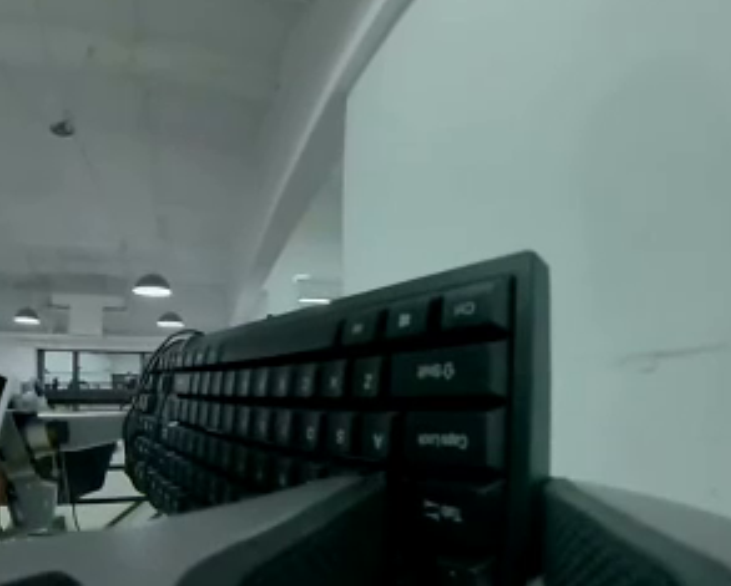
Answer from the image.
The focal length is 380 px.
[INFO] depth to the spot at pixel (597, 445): 0.381 m
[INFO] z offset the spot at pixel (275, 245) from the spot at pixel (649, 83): 3.001 m
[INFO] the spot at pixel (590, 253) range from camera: 0.411 m
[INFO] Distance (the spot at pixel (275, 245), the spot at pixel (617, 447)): 3.214 m
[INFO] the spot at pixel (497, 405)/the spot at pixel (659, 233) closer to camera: The spot at pixel (497, 405)
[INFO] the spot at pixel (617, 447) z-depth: 0.354 m
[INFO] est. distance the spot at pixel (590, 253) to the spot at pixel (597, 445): 0.246 m
